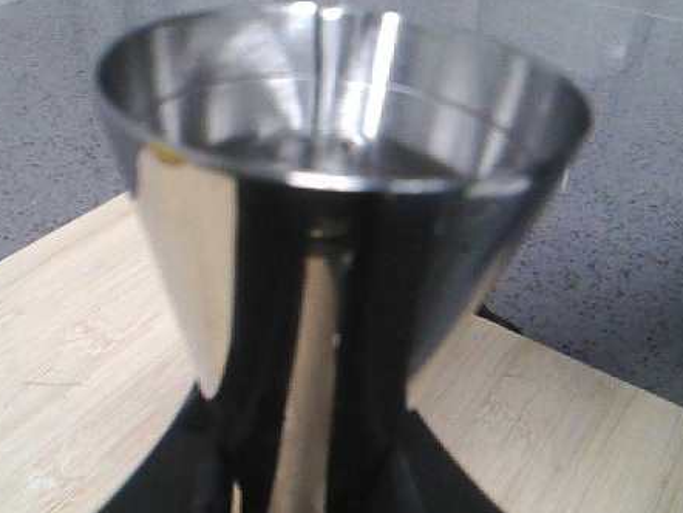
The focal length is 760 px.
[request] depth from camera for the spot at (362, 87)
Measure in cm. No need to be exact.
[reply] 10cm
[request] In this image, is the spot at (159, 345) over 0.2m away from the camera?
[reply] yes
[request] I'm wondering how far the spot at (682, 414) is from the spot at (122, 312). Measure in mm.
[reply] 203mm
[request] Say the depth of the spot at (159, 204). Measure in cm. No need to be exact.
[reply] 7cm
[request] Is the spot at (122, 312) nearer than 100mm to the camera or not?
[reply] no
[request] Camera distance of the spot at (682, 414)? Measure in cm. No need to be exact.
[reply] 27cm
